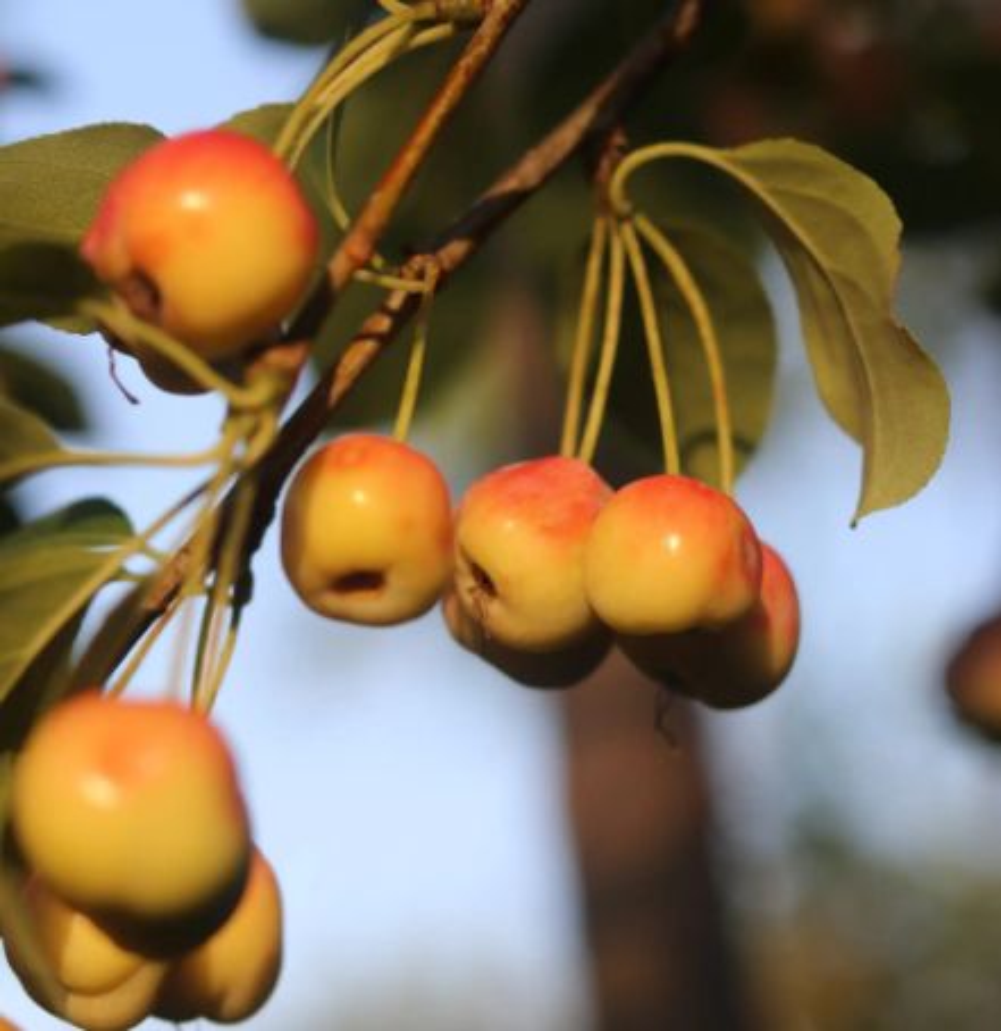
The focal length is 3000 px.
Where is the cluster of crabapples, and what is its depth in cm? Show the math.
Pixel: (545, 566)
Edge pixels: (287, 512), (795, 621)
Span in the image = sqrt((795 - 287)^2 + (621 - 512)^2) = 520 px
True span: about 6.2 cm
Distance = focal length * true span / span in the image = 3000 * 6.2 / 520 = 35.8 cm
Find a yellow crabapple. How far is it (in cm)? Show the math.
Pixel: (205, 239)
Edge pixels: (107, 187), (303, 291)
Span in the image = sqrt((303 - 107)^2 + (291 - 187)^2) = 222 px
True span: about 2.3 cm
Distance = focal length * true span / span in the image = 3000 * 2.3 / 222 = 31.1 cm
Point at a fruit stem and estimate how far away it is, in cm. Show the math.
Pixel: (704, 341)
Edge pixels: (645, 216), (732, 491)
Span in the image = sqrt((732 - 645)^2 + (491 - 216)^2) = 288 px
True span: about 3.9 cm
Distance = focal length * true span / span in the image = 3000 * 3.9 / 288 = 40.6 cm
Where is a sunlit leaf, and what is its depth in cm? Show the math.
Pixel: (850, 309)
Edge pixels: (781, 141), (918, 487)
Span in the image = sqrt((918 - 781)^2 + (487 - 141)^2) = 372 px
True span: about 4.8 cm
Distance = focal length * true span / span in the image = 3000 * 4.8 / 372 = 38.7 cm
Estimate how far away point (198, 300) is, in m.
0.316
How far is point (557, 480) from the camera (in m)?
0.370
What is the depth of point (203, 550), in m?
0.323
